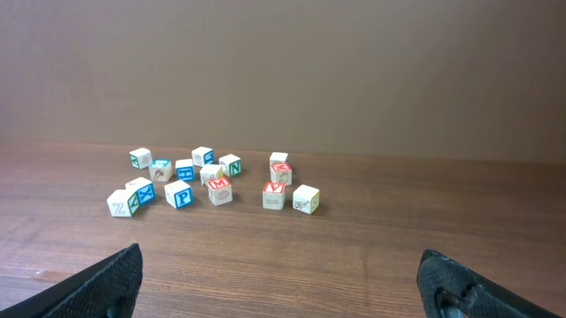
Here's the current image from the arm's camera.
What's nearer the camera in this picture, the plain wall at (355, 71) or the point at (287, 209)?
the point at (287, 209)
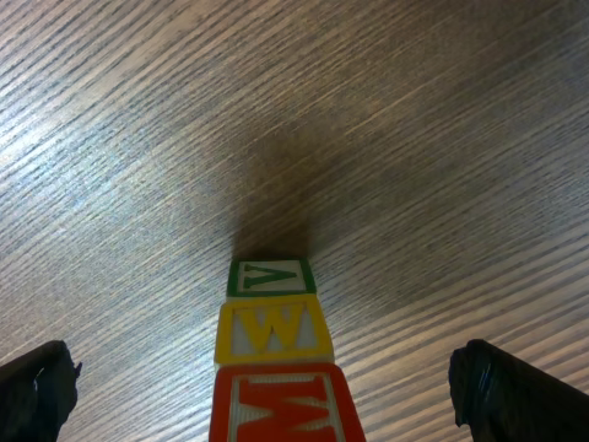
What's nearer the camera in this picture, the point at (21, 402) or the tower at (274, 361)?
the point at (21, 402)
